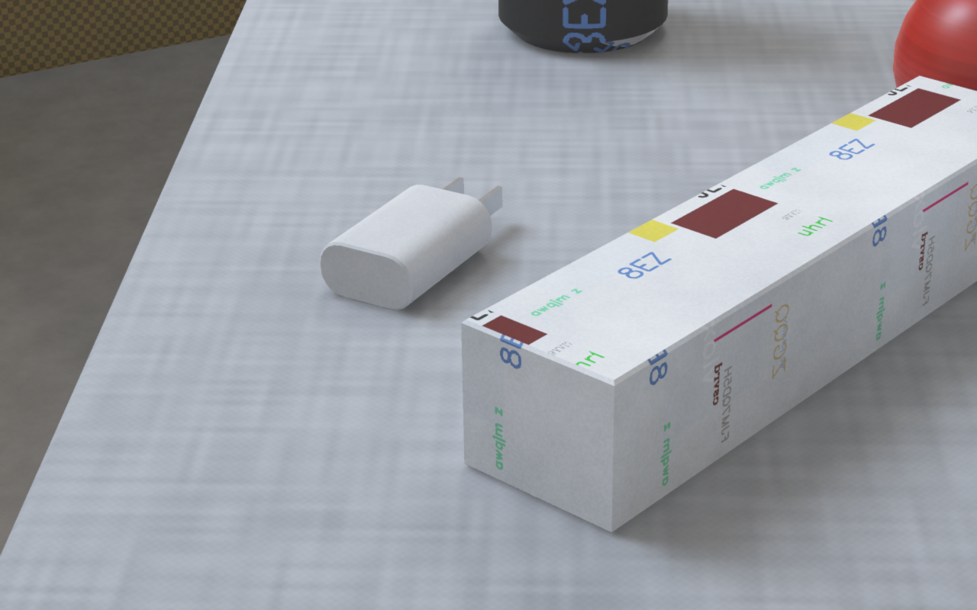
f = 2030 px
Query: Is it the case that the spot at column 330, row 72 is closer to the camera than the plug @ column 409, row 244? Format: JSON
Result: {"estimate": false}
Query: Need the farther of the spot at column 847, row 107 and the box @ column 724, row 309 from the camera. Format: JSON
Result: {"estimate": "spot at column 847, row 107"}
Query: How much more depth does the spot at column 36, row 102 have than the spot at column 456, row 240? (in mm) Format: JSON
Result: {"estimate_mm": 2403}
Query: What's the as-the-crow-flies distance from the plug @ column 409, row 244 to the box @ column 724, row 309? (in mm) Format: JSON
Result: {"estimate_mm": 111}
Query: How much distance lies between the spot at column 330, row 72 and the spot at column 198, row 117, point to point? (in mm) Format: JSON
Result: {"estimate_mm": 55}
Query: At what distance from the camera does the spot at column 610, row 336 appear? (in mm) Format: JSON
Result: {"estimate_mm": 441}
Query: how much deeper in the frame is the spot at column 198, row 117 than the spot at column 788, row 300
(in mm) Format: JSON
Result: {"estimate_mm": 187}
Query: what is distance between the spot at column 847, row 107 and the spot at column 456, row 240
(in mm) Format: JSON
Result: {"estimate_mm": 172}
